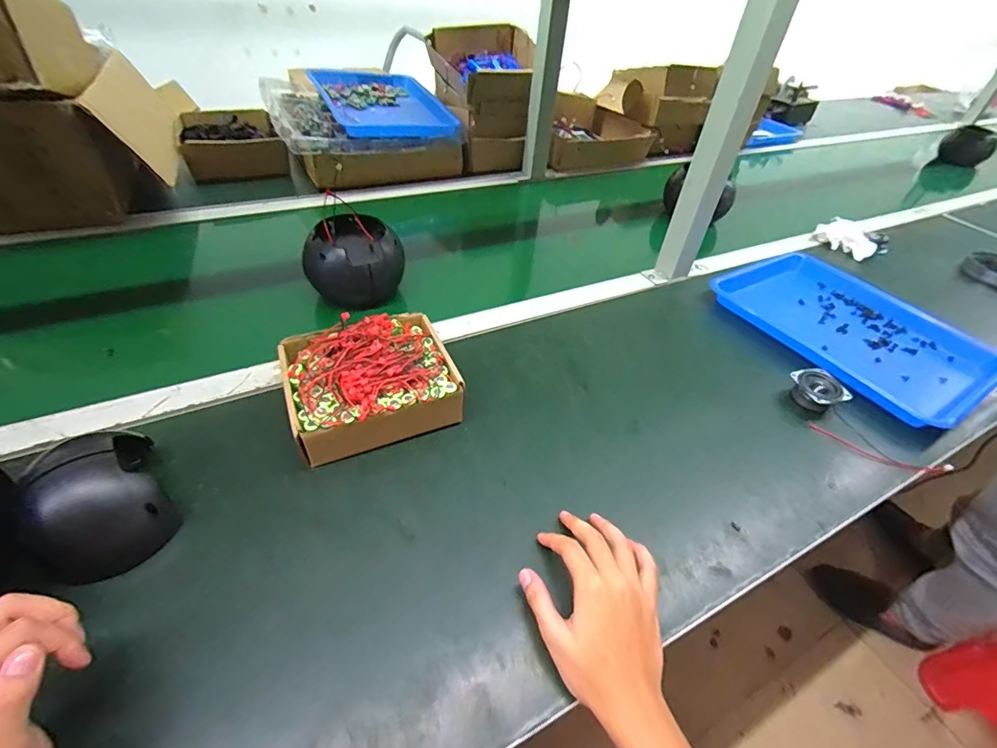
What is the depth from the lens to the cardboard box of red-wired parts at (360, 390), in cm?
48.8
